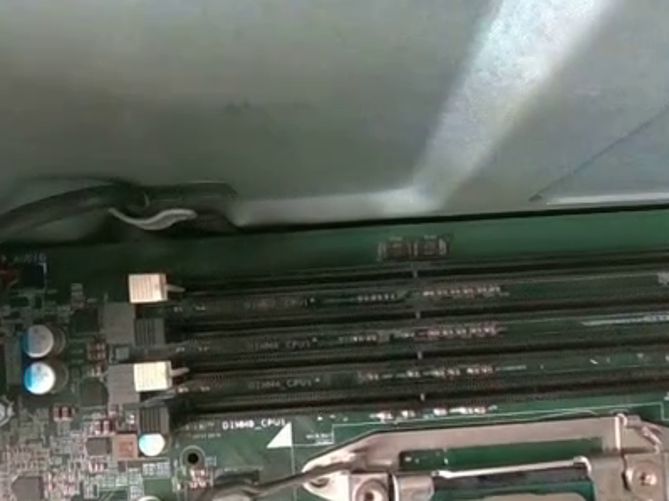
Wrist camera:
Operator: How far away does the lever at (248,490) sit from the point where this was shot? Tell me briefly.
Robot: 16.2 cm from the camera.
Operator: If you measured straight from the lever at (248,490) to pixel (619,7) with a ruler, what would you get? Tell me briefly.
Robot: Looks like 13.8 cm.
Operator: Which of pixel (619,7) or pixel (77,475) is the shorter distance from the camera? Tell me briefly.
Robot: It looks like pixel (619,7) is nearer.
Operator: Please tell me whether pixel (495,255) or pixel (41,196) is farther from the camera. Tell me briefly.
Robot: Farther: pixel (495,255)
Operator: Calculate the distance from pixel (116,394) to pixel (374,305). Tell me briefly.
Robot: They're about 6.9 cm apart.
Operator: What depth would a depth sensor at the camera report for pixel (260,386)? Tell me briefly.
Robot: It's roughly 16.7 cm from the lens.
